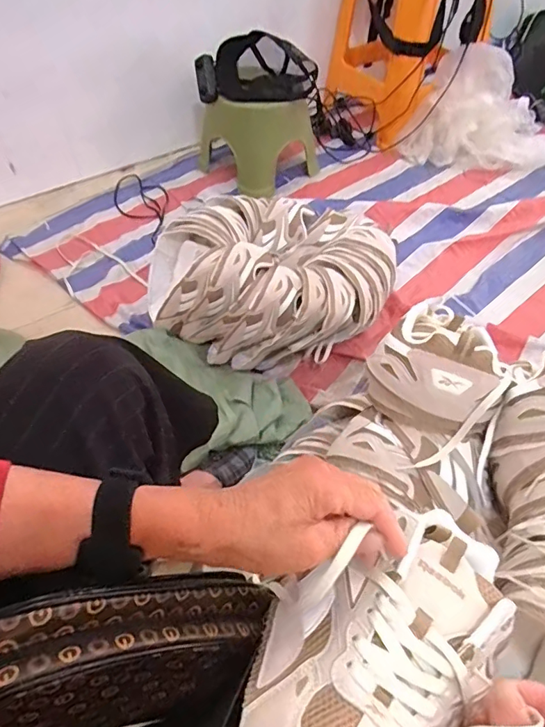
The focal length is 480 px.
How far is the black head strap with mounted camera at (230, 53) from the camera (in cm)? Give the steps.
Opposite edges: (194, 68), (316, 65)
Actual size ≈ 31.9 cm
Size in pixels = √((316 − 194)² + (68 − 65)²) = 122 px
Distance from the camera = focal length × actual size / size in pixels = 480 × 31.9 / 122 = 125.5 cm
